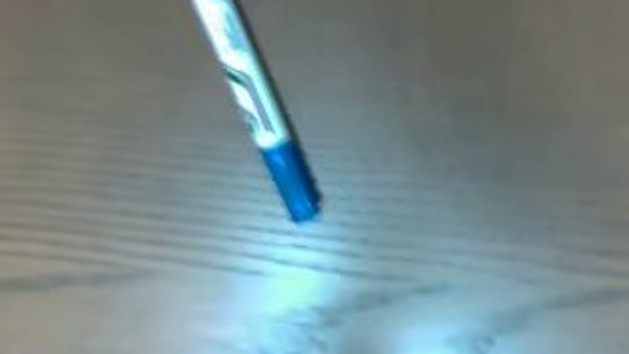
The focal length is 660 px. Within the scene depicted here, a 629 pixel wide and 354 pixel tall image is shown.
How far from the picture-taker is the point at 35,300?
1.085ft

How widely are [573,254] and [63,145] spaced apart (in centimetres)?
24.7

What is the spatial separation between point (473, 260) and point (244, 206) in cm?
11.3

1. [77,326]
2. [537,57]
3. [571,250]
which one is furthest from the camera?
[77,326]

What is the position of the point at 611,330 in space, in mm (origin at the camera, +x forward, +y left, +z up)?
(318, -148, -77)

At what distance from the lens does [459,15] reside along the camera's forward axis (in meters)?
0.285

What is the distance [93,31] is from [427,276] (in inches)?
7.55

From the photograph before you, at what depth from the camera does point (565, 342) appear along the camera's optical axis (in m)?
0.321

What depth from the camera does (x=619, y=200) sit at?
301mm

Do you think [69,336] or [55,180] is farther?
[69,336]

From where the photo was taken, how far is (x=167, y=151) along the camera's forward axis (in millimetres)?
308

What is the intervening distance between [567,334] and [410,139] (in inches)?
5.02

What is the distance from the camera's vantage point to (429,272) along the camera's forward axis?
0.315 m

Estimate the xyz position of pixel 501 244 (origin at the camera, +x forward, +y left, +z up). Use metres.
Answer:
(0.310, -0.090, -0.032)

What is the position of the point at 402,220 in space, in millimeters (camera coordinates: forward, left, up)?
(309, -42, -20)

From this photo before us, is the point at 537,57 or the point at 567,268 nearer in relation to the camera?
the point at 537,57

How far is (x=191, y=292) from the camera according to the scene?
32.5cm

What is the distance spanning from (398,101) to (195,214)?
11.0cm

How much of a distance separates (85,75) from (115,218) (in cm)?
6.8

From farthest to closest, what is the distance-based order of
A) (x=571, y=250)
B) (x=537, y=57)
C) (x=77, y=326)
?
(x=77, y=326) > (x=571, y=250) > (x=537, y=57)

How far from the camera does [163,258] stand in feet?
1.054

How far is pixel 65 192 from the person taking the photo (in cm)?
31.5
